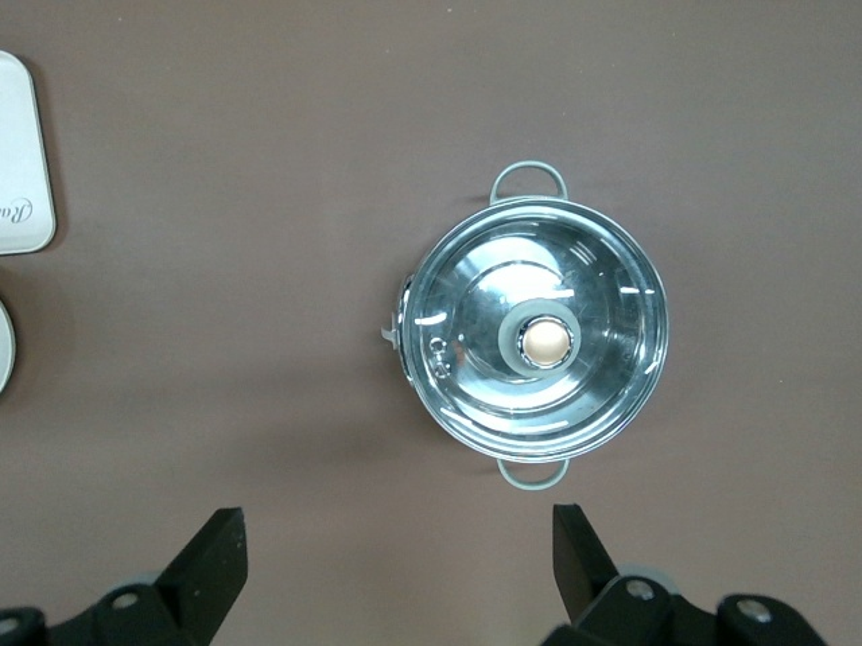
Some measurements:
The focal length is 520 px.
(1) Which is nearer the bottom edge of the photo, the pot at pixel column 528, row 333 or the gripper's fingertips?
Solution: The gripper's fingertips
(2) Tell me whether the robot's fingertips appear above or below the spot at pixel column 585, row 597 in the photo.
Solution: Above
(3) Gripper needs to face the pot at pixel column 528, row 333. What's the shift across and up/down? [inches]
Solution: Right 3.6 inches; up 0.9 inches
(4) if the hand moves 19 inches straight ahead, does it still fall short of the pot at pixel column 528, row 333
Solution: No
